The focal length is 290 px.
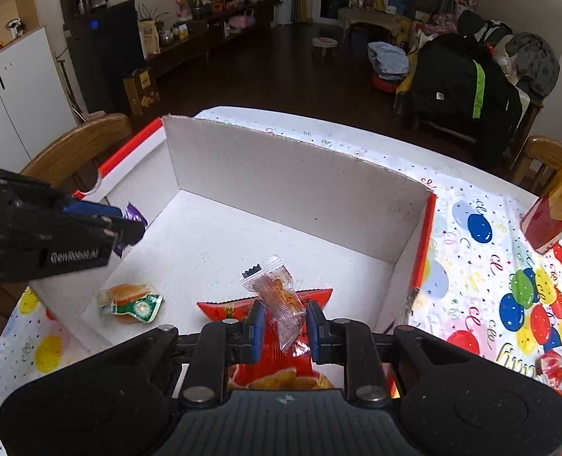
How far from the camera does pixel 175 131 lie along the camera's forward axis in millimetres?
294

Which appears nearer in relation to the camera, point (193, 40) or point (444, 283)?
point (444, 283)

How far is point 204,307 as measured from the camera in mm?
213

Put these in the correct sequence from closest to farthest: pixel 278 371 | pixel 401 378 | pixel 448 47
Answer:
1. pixel 401 378
2. pixel 278 371
3. pixel 448 47

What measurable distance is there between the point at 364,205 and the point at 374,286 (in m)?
0.084

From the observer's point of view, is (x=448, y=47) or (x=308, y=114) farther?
(x=308, y=114)

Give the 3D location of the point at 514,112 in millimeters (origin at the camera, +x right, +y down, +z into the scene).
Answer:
(1333, -680, 1196)

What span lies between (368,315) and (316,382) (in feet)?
0.327

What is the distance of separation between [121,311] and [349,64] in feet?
9.793

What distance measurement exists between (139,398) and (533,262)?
1.466ft

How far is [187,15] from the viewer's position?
2338mm

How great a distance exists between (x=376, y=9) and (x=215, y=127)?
14.140 feet

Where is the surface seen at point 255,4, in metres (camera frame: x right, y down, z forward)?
(-0.338, -2.910, 3.009)

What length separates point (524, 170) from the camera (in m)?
0.572

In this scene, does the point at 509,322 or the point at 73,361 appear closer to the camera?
the point at 73,361

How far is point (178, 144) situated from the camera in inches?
12.07

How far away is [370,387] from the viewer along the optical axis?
57mm

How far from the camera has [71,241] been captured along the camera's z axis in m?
0.104

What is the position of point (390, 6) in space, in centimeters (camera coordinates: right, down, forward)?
(155.9, -322.6, 313.8)

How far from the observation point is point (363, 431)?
0.043 m

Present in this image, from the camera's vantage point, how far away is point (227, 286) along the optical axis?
282 millimetres

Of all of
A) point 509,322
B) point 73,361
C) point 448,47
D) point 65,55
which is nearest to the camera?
point 73,361

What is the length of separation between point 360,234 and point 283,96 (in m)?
2.028
